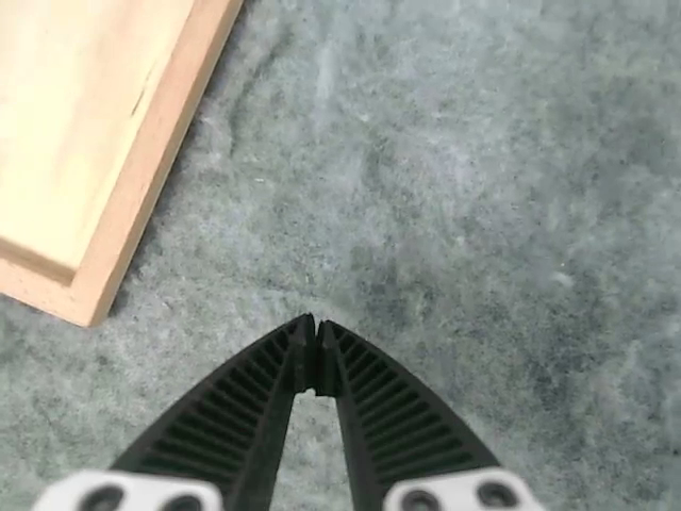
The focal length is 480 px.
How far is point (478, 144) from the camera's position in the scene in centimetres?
15.3

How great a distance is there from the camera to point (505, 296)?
6.10 inches

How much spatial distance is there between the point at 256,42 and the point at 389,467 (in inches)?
5.17

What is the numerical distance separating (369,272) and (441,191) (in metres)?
0.04

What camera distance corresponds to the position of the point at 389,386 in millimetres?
101

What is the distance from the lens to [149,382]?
6.05 inches

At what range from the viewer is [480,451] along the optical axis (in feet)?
0.27

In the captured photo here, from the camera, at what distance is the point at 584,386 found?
154 millimetres

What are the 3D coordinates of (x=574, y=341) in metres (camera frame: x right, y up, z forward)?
(0.072, -0.027, 0.155)

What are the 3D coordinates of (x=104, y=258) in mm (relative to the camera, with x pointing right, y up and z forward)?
(-73, -1, 143)

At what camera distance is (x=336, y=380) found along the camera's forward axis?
11.2cm

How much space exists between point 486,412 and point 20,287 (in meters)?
0.15

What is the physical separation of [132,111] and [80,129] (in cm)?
1.7

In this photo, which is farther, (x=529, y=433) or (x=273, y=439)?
(x=529, y=433)

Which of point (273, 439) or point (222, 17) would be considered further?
point (222, 17)

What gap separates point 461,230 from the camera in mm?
154

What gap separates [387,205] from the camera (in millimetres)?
153

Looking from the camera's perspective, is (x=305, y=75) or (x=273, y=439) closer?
(x=273, y=439)

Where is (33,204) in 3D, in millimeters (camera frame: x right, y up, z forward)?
(-99, 16, 151)

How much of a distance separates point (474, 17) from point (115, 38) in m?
0.11

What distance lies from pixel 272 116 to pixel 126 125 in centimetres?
4.6
